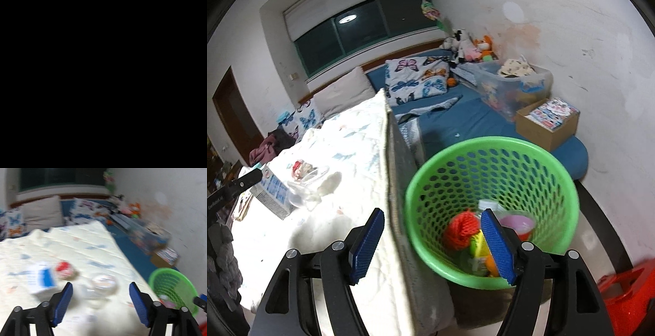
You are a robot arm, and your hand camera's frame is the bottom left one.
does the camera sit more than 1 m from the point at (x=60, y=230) no
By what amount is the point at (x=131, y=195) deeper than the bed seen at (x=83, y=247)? 1.002 m
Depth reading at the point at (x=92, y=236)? 0.495 m
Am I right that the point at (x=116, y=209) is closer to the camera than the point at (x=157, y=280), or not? no
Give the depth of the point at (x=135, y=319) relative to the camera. 0.199 m
